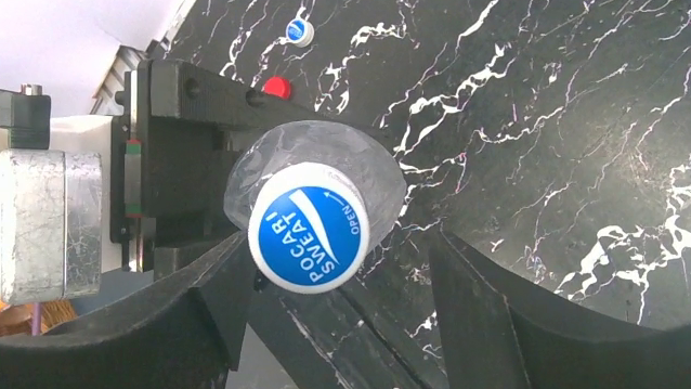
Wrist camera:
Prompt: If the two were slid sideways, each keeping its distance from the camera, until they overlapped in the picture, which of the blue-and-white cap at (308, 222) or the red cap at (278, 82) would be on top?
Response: The blue-and-white cap

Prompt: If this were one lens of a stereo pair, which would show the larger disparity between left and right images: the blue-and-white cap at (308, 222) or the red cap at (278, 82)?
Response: The blue-and-white cap

